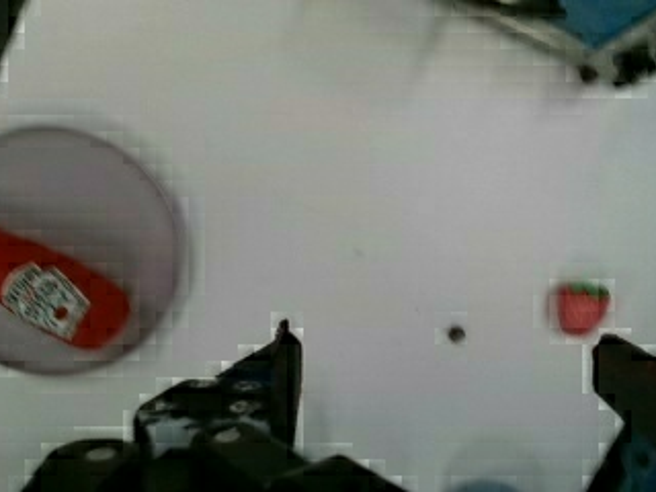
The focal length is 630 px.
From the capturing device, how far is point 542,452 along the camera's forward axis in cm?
59.8

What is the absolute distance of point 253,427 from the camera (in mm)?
105

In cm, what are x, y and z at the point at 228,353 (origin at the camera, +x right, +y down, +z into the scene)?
(-9.3, 10.1, 59.2)

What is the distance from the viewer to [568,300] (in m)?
0.599

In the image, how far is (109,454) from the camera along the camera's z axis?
94 millimetres

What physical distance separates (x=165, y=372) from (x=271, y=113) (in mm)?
264

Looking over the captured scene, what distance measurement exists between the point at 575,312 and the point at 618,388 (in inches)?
18.41

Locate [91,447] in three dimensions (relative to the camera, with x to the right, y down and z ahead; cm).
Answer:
(-3.6, 3.1, 9.7)

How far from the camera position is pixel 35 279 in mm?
506

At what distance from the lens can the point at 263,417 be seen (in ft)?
0.366

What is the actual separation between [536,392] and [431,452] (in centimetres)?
11.3

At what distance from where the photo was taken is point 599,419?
0.600 metres

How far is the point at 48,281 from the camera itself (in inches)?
19.98

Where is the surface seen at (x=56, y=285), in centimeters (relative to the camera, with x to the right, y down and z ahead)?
(-21.9, 3.2, 50.8)

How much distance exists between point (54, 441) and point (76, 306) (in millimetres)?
151

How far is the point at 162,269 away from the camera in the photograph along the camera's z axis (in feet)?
1.808
